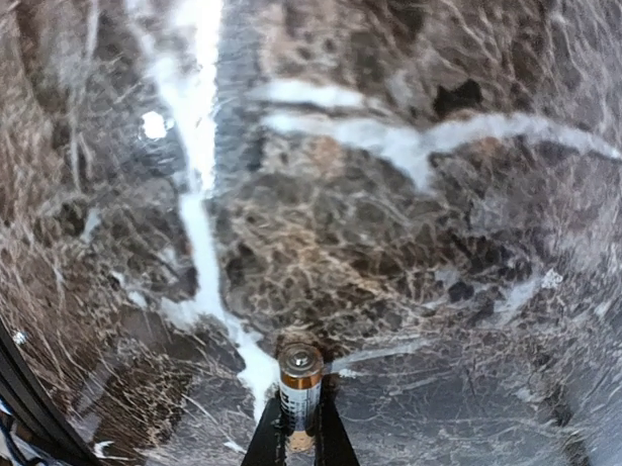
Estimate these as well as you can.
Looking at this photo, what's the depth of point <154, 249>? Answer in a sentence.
Seen from the camera, point <154, 249> lies at a depth of 2.8 inches.
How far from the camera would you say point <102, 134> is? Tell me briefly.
The scene depth at point <102, 134> is 2.3 inches.
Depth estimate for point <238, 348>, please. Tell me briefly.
Point <238, 348> is at a depth of 3.3 inches.
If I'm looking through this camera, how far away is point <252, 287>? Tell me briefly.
Judging by eye, point <252, 287> is 2.9 inches from the camera.
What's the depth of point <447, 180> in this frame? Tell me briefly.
Point <447, 180> lies at roughly 2.2 inches from the camera.
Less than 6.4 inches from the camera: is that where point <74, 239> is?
yes
